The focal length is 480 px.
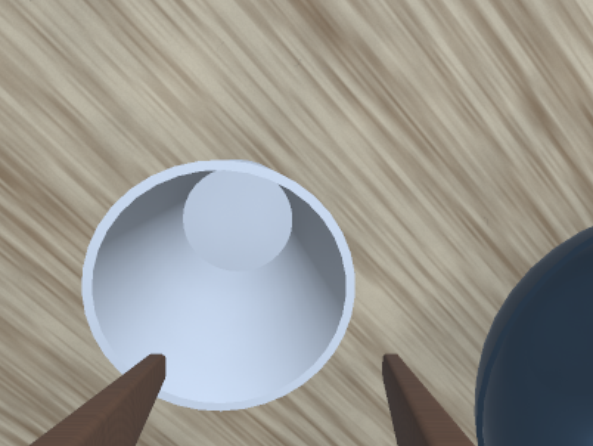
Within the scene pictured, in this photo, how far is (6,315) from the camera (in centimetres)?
25.0

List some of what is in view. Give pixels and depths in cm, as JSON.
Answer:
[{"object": "cup", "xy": [220, 282], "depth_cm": 23.4}]

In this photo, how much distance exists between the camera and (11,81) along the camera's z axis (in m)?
0.221

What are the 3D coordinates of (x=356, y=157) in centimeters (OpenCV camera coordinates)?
(3.0, -3.3, 23.9)

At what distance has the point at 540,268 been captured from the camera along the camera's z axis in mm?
206

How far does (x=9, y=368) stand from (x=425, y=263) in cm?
22.2

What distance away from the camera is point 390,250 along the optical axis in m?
0.254

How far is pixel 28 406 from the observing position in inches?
10.41

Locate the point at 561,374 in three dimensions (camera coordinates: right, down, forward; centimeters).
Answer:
(15.5, 8.8, 27.6)

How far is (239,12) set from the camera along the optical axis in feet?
0.718

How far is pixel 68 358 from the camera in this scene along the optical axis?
25.8 cm

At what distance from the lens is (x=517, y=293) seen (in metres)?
0.210

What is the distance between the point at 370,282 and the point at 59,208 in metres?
0.159
